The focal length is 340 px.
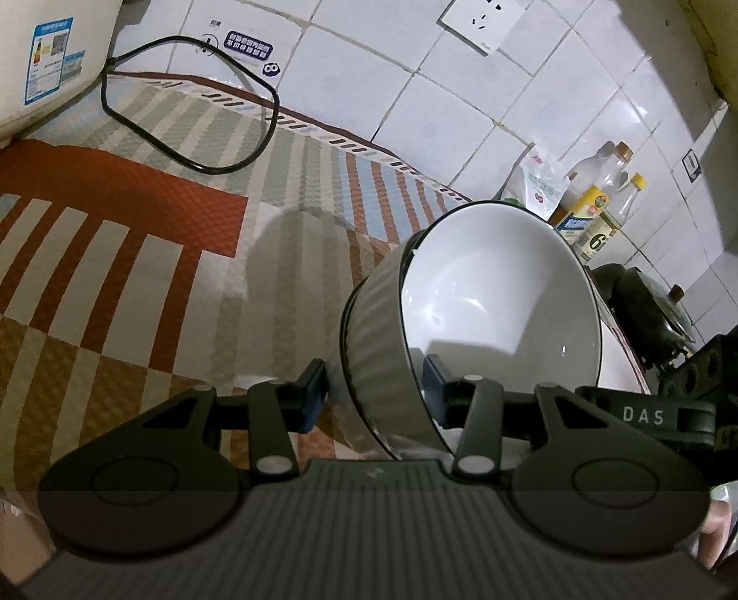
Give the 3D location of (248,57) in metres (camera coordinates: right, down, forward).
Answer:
(-0.152, -0.281, 0.336)

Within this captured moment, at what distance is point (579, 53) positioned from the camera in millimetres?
355

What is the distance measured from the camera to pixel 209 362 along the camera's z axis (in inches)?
6.38

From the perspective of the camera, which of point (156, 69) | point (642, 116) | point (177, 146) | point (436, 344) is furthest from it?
point (642, 116)

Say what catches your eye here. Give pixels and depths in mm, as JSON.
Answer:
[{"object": "striped mat", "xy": [138, 258], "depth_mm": 172}]

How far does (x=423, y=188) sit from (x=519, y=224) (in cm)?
30.0

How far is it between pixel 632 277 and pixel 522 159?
431 millimetres

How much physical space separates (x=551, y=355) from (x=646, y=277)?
2.418 ft

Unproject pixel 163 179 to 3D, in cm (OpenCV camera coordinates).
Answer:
(-16.1, -8.1, 22.1)

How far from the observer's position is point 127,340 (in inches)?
5.60

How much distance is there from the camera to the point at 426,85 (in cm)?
40.0

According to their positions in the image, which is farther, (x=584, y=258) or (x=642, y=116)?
(x=584, y=258)

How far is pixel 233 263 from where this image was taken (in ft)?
0.694

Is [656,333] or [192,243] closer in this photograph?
[192,243]

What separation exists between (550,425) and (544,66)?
0.511 metres

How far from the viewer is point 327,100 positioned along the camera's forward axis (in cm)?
40.1

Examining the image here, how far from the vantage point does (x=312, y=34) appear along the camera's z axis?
0.330m

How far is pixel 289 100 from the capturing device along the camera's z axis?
39.1 centimetres
